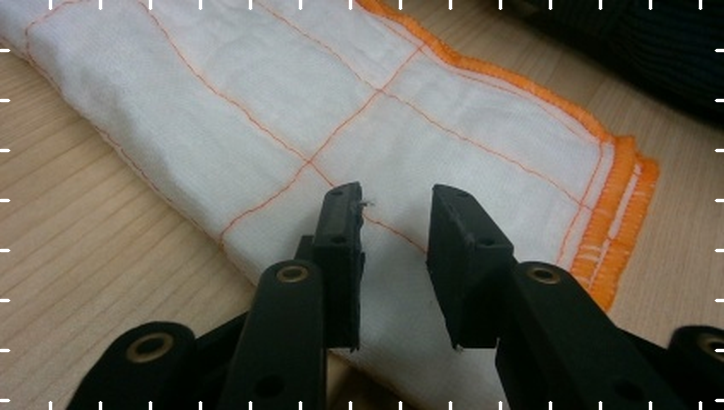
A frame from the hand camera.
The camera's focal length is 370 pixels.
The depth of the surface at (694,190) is 14 cm.
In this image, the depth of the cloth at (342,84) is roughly 15 cm.
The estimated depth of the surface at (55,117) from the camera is 12 cm.
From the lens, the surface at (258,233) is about 11 cm away.
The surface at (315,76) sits 15 cm from the camera.
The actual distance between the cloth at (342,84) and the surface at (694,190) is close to 14 cm.
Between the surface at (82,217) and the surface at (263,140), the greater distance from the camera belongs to the surface at (263,140).
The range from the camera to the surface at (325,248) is 7 cm.
